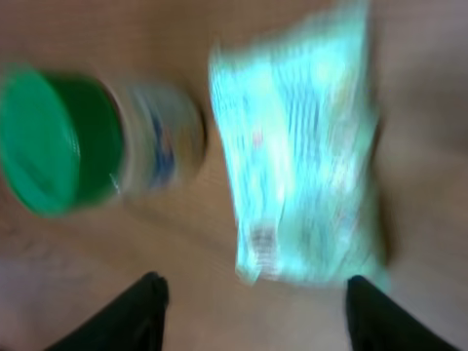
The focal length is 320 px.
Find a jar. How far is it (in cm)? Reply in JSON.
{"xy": [100, 140], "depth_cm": 12.9}
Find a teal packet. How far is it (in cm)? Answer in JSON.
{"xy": [295, 116], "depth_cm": 14.3}
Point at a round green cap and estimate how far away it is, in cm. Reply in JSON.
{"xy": [57, 126], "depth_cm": 12.5}
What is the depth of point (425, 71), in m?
0.132
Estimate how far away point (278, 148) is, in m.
0.148
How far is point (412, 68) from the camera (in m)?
0.135
